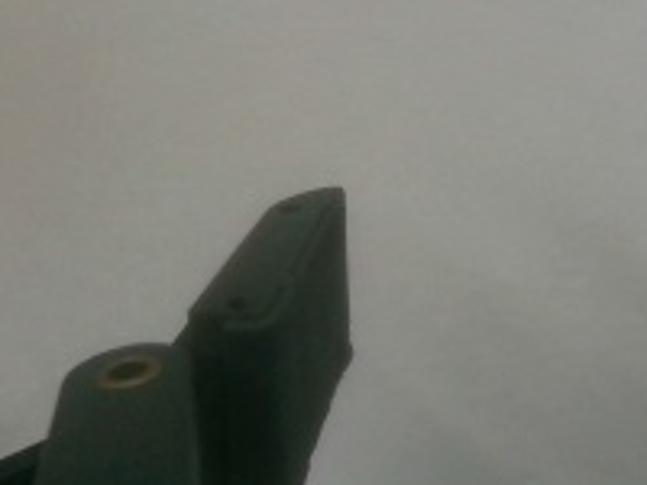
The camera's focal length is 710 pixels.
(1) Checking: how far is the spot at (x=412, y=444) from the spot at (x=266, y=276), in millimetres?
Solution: approximately 97 millimetres
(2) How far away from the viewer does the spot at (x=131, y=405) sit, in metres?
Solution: approximately 0.067 metres
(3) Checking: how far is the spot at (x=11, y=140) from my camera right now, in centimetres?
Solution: approximately 23.4 centimetres
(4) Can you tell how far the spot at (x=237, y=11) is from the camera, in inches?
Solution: approximately 10.2 inches
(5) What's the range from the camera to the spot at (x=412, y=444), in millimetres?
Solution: approximately 163 millimetres
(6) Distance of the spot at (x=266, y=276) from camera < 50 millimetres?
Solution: no
